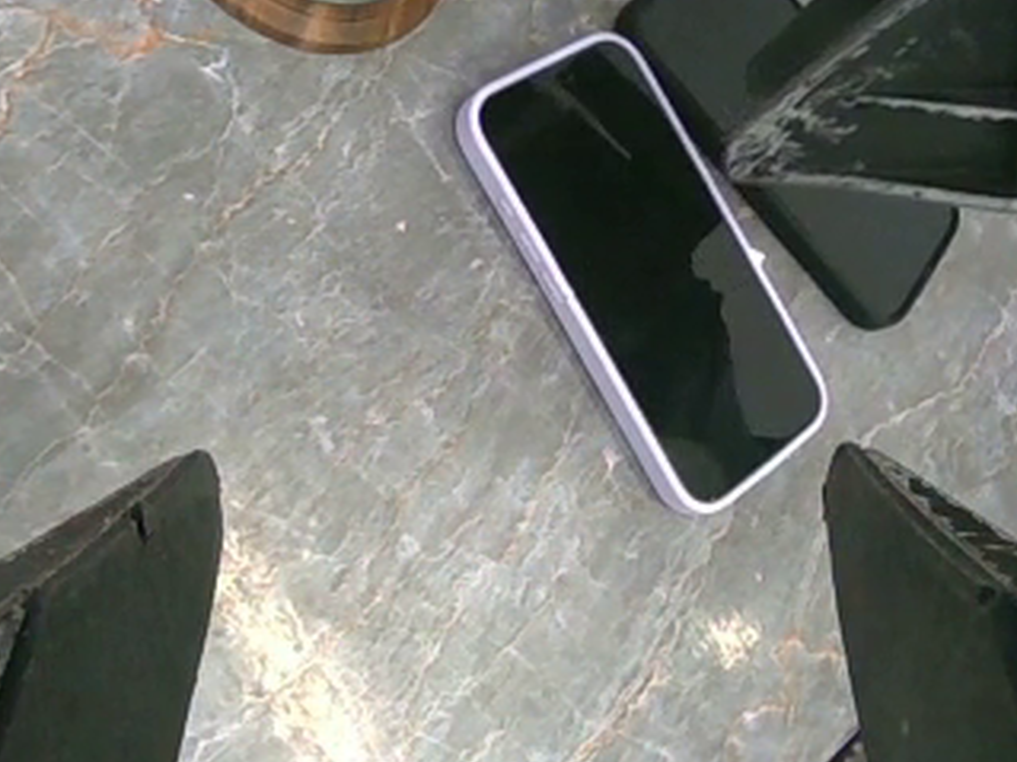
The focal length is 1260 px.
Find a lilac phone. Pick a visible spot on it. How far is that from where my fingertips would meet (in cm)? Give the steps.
Where the fingertips would meet: at (520, 469), depth ≈ 14.9 cm
Lilac phone: at (645, 272), depth ≈ 39.8 cm
Ahead = object depth − fingertip depth = 39.8 − 14.9 = 24.9 cm
Right of the fingertips ≈ 3.7 cm
Down from the fingertips ≈ -3.1 cm
Total distance = √(ahead² + right² + down²) = √(24.9² + 3.7² + (-3.1)²) = 25.4 cm
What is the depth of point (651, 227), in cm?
40.3
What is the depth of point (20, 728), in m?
0.091
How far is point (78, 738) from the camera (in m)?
0.102
